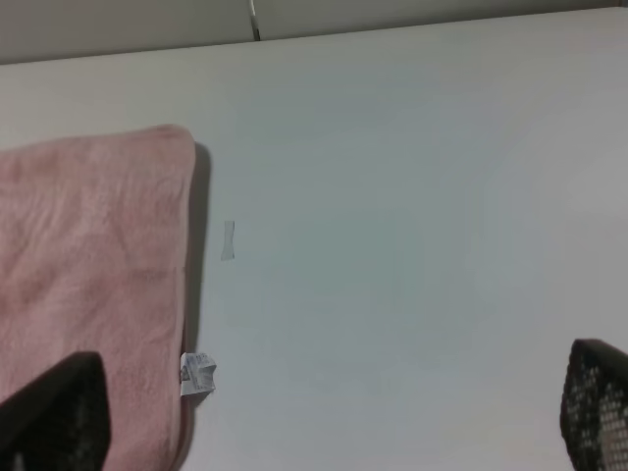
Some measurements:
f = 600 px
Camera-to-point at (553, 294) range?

423 mm

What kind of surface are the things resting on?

They are resting on a smooth, plain, pale grey-white surface.

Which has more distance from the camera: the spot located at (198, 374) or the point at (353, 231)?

The point at (353, 231)

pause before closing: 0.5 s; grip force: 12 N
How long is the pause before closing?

The pause before closing is 0.5 s.

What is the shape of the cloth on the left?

Roughly rectangular, with a rounded corner

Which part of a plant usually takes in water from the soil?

The roots

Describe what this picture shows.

A pink cloth lies at the left of a mostly empty pale surface, with a small shiny silvery object by its edge, a small thin strip nearby, and dark gripper tips at the lower corners.

